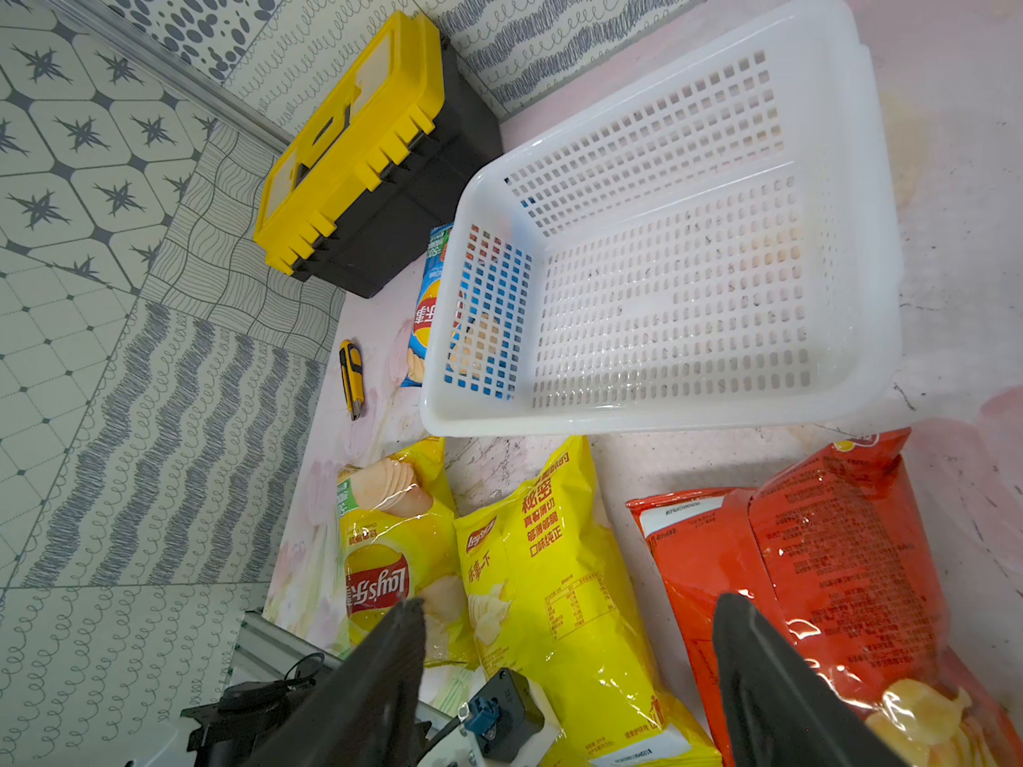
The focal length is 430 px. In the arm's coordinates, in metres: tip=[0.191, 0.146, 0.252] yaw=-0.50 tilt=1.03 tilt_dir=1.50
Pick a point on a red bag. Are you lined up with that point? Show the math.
Red bag: pixel (841, 552)
Spot straight below the gripper: (780, 600)
Offset right in the image ≈ 0.044 m
Offset up in the image ≈ 0.022 m
Image right, in the arm's axes = (cos(yaw), sin(yaw)) = (cos(-0.50), sin(-0.50)) = (0.878, -0.479)
Image up, in the arm's axes = (-sin(yaw), cos(yaw)) = (0.479, 0.878)
Move = offset right * image right + offset up * image up = 0.044 * (0.878, -0.479) + 0.022 * (0.479, 0.878) = (0.049, -0.002) m
Goal = tip + move = (0.191, 0.146) + (0.049, -0.002) = (0.240, 0.144) m
Distance to move = sqrt(0.049^2 + (-0.002)^2) = 0.049 m
Lined up (within 0.02 m)? 0.049 >= 0.02, so no
